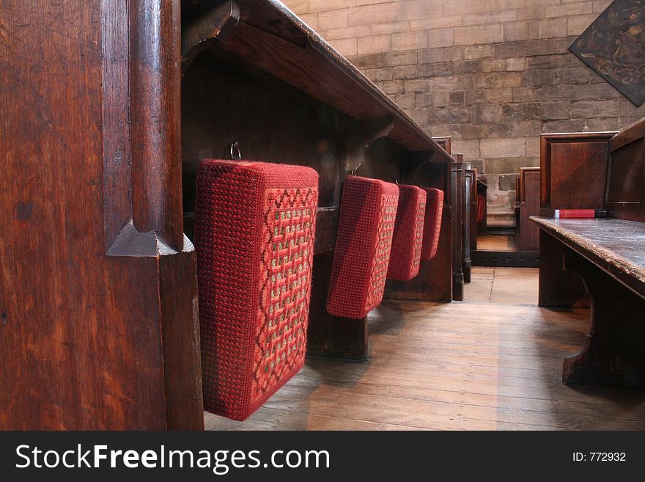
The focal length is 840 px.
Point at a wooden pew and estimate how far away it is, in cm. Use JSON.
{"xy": [572, 192], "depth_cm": 430.2}
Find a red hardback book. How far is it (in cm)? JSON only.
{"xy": [575, 213], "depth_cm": 405.1}
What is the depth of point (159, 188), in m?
2.071
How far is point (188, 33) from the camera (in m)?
2.145
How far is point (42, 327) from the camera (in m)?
2.131
